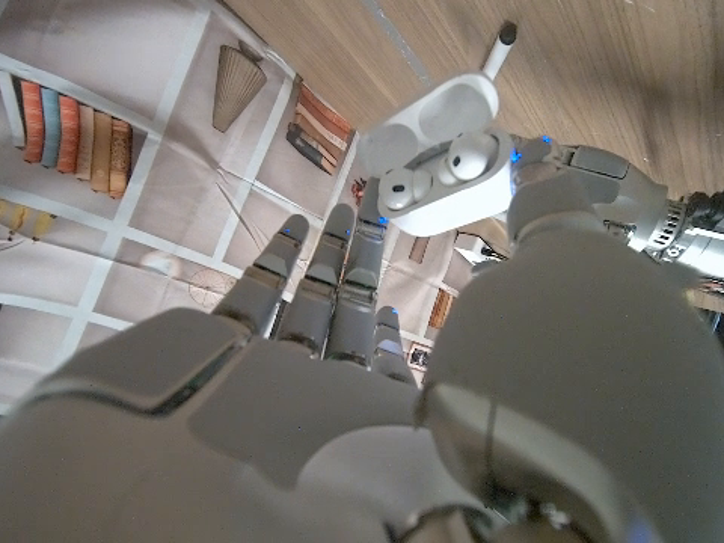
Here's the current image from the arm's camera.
1. Point to the case, then give the depth in millimetres.
(442, 151), 138 millimetres
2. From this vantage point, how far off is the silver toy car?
no silver toy car in view
